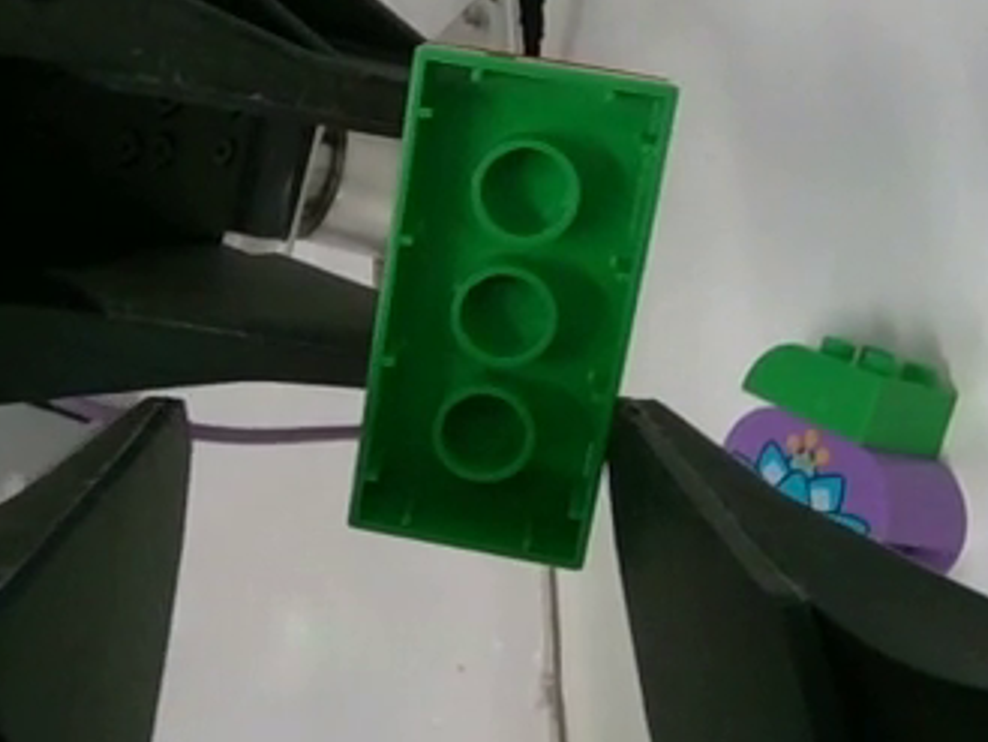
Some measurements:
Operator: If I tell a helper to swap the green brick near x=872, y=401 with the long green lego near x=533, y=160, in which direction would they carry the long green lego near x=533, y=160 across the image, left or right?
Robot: Right
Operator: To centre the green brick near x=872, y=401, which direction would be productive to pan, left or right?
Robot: Right
